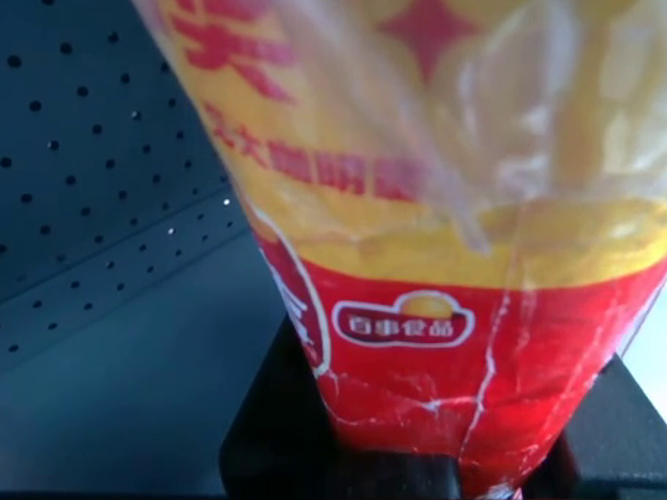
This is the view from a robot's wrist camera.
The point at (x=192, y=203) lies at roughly 38.0 cm from the camera.
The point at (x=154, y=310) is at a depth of 37.8 cm.
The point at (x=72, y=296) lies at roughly 34.6 cm from the camera.
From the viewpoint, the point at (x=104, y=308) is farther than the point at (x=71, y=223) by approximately 4.9 cm.
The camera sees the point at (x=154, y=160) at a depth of 33.9 cm.
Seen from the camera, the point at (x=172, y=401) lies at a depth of 32.9 cm.
